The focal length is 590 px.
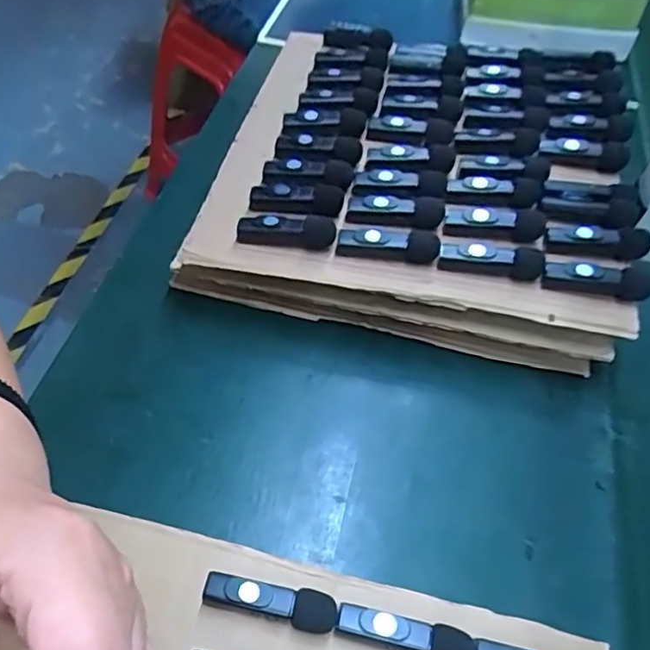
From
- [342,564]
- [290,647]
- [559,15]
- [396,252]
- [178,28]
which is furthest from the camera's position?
[178,28]

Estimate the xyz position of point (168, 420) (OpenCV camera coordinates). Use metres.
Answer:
(-0.097, 0.059, 0.353)

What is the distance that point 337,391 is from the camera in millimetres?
385

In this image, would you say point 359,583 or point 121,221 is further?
point 121,221

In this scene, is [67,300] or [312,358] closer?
[312,358]

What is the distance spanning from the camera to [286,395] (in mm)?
379

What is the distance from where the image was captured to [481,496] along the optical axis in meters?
0.343

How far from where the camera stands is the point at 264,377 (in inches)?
15.31

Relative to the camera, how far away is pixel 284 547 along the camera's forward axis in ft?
0.998

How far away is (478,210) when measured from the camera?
423 millimetres

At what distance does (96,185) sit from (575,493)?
1574mm

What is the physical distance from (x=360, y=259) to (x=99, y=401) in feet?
0.628

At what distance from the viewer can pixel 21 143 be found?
1.807 metres

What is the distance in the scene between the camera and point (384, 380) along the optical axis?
39.8cm

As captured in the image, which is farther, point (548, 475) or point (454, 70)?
point (454, 70)

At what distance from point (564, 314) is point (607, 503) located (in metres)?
0.116

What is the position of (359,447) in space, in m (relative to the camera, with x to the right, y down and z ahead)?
(0.021, 0.076, 0.355)

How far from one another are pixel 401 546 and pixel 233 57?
1141 mm

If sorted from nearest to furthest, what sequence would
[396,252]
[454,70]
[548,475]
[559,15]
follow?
[548,475], [396,252], [454,70], [559,15]

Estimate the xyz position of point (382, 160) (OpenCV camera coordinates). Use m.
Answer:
(0.040, -0.116, 0.468)

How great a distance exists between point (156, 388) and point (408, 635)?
0.208 meters

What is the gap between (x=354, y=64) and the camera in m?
0.565

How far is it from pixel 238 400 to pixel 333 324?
0.310 feet
